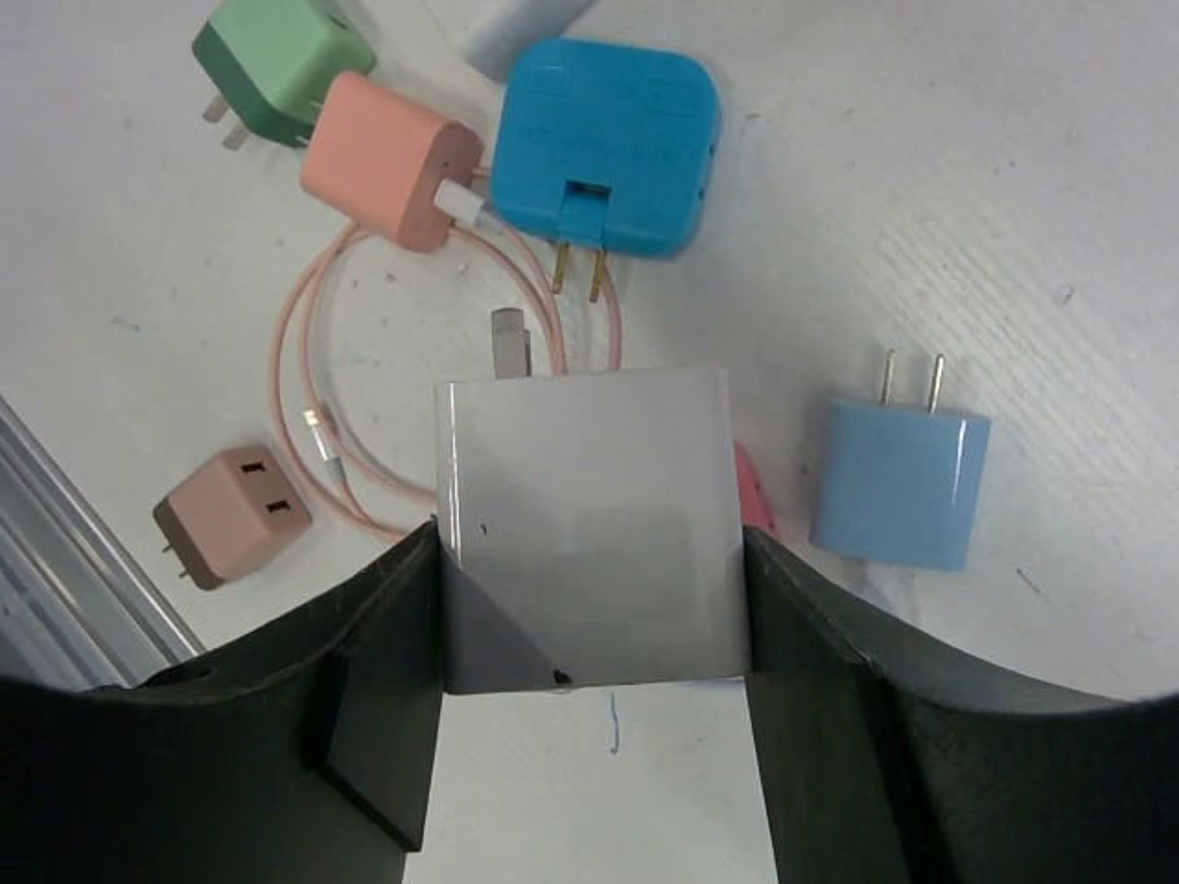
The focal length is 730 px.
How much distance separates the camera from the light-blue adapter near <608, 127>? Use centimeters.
20.9 cm
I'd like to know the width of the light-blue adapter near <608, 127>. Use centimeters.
6.5 cm
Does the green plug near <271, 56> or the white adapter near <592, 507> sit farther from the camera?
The green plug
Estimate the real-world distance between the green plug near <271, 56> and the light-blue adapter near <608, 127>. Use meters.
0.115 m
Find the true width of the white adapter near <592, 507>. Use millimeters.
51 mm
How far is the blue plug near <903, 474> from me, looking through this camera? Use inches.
7.6 in
